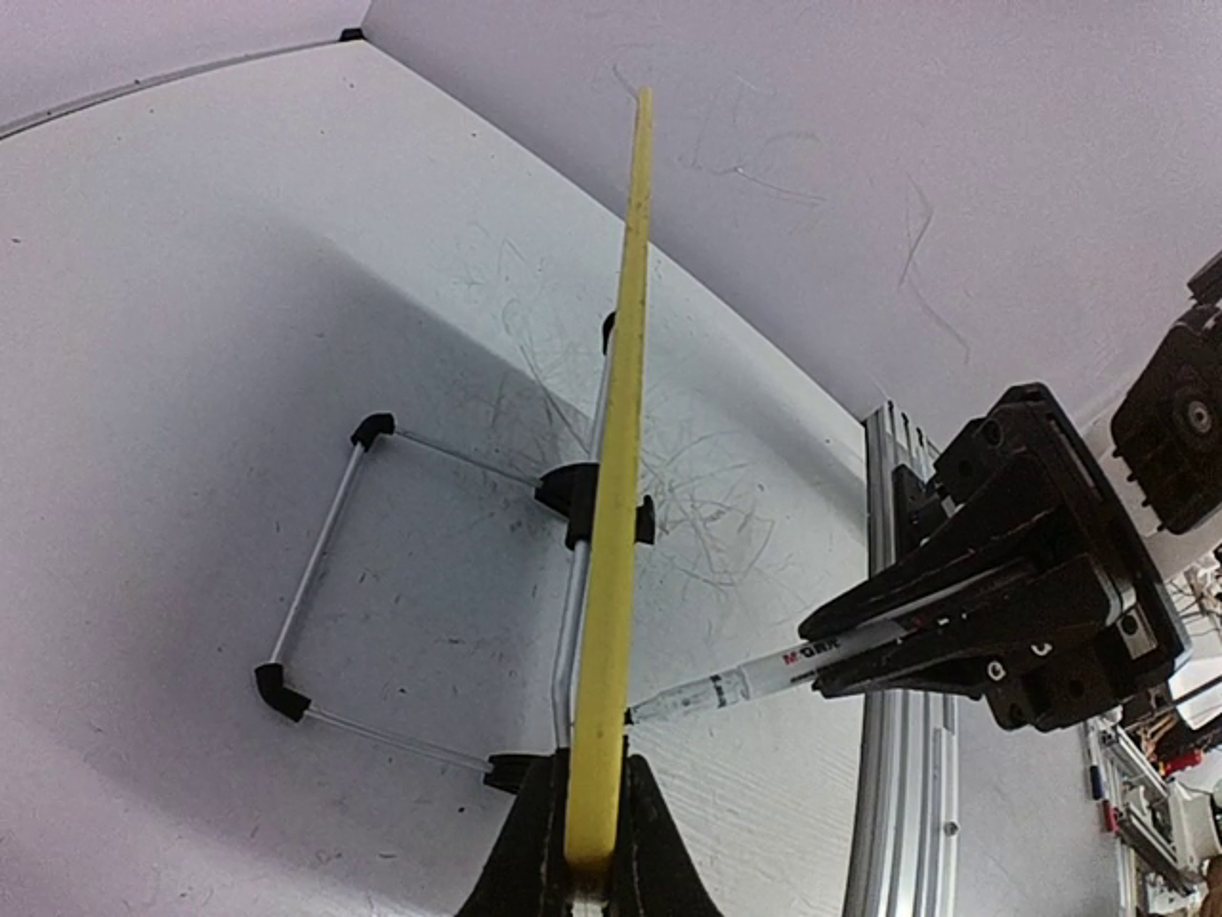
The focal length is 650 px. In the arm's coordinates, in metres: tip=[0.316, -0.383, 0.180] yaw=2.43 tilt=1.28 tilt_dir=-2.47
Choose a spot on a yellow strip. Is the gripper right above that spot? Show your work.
Yellow strip: at (596, 765)
Where the gripper would land: (353, 859)
Error right in the picture ≈ -0.015 m (measured in the arm's xy plane; from this camera angle, the point appears right of the landing spot)
Error up in the picture ≈ -0.007 m (measured in the arm's xy plane; from this camera angle, the point appears above the landing spot)
Picture right, in the arm's axes = (cos(yaw), sin(yaw)) = (cos(2.43), sin(2.43)) = (-0.757, 0.653)
Picture up, in the arm's axes = (-sin(yaw), cos(yaw)) = (-0.653, -0.757)
Move = error right * picture right + error up * picture up = -0.015 * (-0.757, 0.653) + (-0.007) * (-0.653, -0.757) = (0.016, -0.004) m
Goal = tip + move = (0.316, -0.383) + (0.016, -0.004) = (0.332, -0.387) m
Length of the move = sqrt(0.016^2 + (-0.004)^2) = 0.016 m
Lined up (within 0.02 m)? 0.016 < 0.02, so yes
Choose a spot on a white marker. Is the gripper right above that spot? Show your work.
White marker: at (766, 677)
Where the gripper would land: (353, 859)
Error right in the picture ≈ 0.054 m
Error up in the picture ≈ 0.034 m
Picture right, in the arm's axes = (cos(yaw), sin(yaw)) = (cos(2.43), sin(2.43)) = (-0.757, 0.653)
Picture up, in the arm's axes = (-sin(yaw), cos(yaw)) = (-0.653, -0.757)
Move = error right * picture right + error up * picture up = 0.054 * (-0.757, 0.653) + 0.034 * (-0.653, -0.757) = (-0.063, 0.010) m
Goal = tip + move = (0.316, -0.383) + (-0.063, 0.010) = (0.253, -0.373) m
Length of the move = sqrt((-0.063)^2 + 0.010^2) = 0.064 m
Lined up (within 0.02 m)? 0.064 >= 0.02, so no
